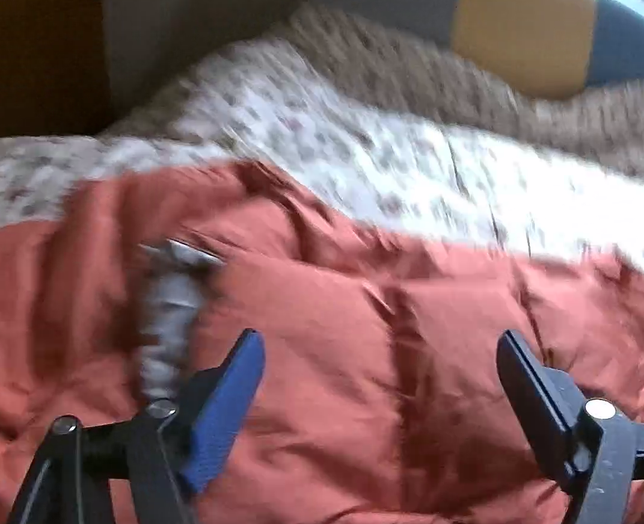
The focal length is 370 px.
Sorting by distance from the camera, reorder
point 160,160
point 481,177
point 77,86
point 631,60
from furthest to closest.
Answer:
point 77,86, point 631,60, point 481,177, point 160,160

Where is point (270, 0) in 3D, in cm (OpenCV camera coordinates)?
(-20.5, -85.5, 100.4)

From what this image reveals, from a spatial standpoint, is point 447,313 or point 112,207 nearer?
point 447,313

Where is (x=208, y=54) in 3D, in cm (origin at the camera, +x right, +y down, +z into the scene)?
(-45.2, -75.3, 118.4)

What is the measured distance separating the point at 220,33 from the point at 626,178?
137.8cm

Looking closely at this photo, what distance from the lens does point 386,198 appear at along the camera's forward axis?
1.025 feet

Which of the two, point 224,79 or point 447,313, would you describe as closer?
point 447,313

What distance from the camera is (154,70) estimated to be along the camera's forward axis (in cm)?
126.4

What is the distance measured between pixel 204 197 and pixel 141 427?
171 millimetres

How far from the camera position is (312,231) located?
0.20 m

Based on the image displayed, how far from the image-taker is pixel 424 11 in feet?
2.26

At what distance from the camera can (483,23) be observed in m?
0.67

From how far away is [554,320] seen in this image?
0.17 meters

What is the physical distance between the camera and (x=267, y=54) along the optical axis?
0.63m

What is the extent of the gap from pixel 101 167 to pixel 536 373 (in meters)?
0.38

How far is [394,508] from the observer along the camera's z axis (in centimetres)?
13.2

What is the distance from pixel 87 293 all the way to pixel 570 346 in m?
0.25

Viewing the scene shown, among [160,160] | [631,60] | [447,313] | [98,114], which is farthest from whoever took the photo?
[98,114]

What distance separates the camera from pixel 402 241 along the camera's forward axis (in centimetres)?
22.0

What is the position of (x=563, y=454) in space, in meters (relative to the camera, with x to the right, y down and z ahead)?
(0.051, 0.044, 0.061)

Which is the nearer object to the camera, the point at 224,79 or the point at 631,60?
the point at 224,79

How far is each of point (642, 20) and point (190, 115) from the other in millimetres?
1159

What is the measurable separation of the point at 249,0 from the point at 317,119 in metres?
0.86
